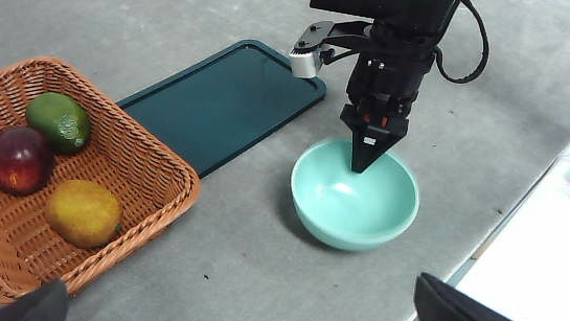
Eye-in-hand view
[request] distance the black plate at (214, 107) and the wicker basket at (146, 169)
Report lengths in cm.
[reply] 15.8 centimeters
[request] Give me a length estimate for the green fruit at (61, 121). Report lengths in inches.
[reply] 3.0 inches
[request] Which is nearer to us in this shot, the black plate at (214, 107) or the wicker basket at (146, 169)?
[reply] The wicker basket
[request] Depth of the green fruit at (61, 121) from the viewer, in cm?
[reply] 49.7 centimeters
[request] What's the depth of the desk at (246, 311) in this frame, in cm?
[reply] 42.4 centimeters
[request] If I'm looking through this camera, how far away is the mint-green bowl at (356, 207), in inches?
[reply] 19.7 inches
